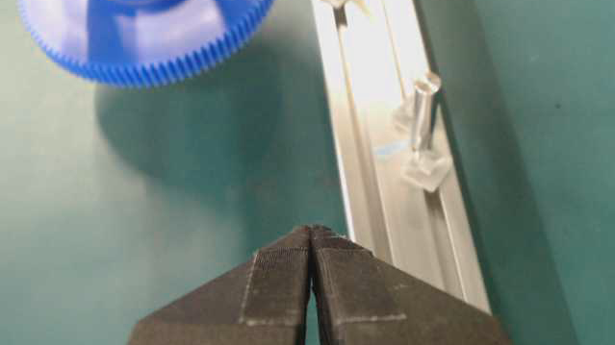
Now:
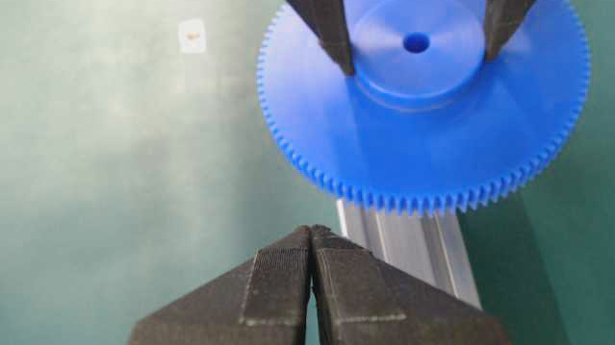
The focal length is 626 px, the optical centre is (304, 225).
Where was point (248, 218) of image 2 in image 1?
[253, 226]
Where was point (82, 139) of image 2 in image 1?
[79, 138]
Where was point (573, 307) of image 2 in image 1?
[589, 327]
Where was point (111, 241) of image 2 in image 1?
[110, 249]
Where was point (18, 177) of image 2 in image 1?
[14, 178]
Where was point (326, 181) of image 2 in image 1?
moved
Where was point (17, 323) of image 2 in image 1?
[15, 334]
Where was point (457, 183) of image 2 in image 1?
moved
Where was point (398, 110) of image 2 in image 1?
moved
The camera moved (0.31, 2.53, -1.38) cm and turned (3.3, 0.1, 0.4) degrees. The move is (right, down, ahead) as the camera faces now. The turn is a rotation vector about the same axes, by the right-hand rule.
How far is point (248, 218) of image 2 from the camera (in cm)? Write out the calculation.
Same point in image 1: (253, 226)
Lens distortion: small
Without the rotation = (253, 226) rotated by (-3.3, -0.1, -0.4) degrees = (252, 262)
Shift in y = 262 − 218 = 44 px
Pixels from centre = 262 − 225 = 37 px
Depth = (focal length × move down − pixels from centre × move ahead) / shift = (626 × 2.53 − 37 × (-1.38)) / 44 = (1583.78 − (-51.06)) / 44 = 1634.84 / 44 = 37.2 cm
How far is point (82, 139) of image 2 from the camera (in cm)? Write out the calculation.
Same point in image 1: (79, 138)
Lens distortion: small
Without the rotation = (79, 138) rotated by (-3.3, -0.1, -0.4) degrees = (79, 176)
Shift in y = 176 − 139 = 37 px
Pixels from centre = 176 − 225 = -49 px
Depth = (focal length × move down − pixels from centre × move ahead) / shift = (626 × 2.53 − (-49) × (-1.38)) / 37 = (1583.78 − 67.62) / 37 = 1516.16 / 37 = 41.0 cm
